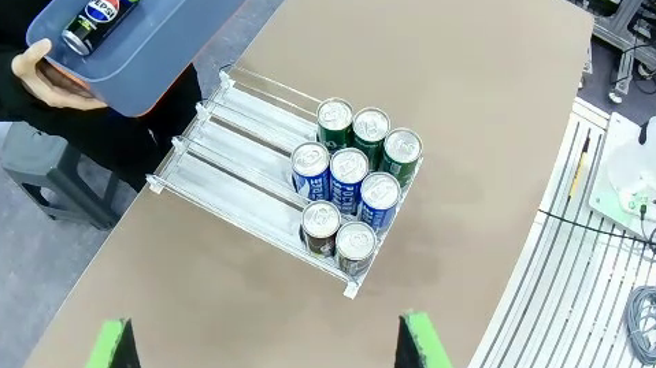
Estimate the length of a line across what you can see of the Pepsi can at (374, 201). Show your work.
Real span ~ 4.6 cm
Edge pixels: (361, 200), (397, 205)
Span in the image = sqrt((397 - 361)**2 + (205 - 200)**2) = 36 px
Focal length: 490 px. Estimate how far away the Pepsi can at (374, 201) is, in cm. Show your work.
Distance = focal length * real span / span in the image = 490 * 4.6 / 36 = 62.6 cm
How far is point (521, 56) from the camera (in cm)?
83.5
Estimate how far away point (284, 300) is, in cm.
72.1
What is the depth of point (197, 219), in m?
0.787
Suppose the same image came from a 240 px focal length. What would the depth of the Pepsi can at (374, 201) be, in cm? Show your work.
Distance = focal length * real span / span in the image = 240 * 4.6 / 36 = 30.7 cm
